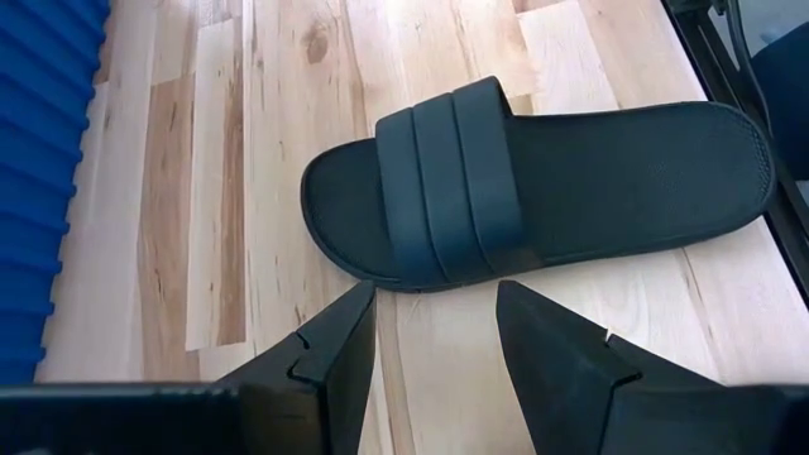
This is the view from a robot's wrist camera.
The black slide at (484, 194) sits 20 cm from the camera.
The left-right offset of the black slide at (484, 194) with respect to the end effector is 3 cm to the right.
